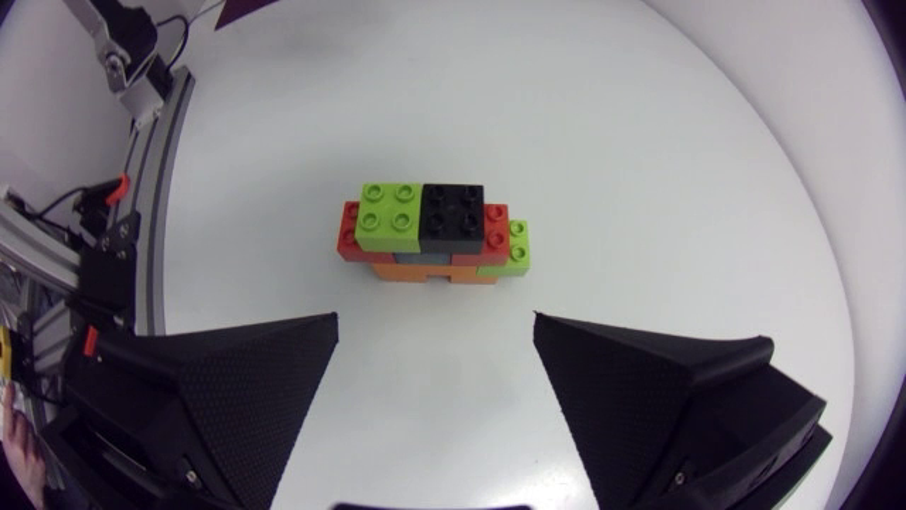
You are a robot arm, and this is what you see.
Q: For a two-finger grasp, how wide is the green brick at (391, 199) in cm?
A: 3.0 centimeters.
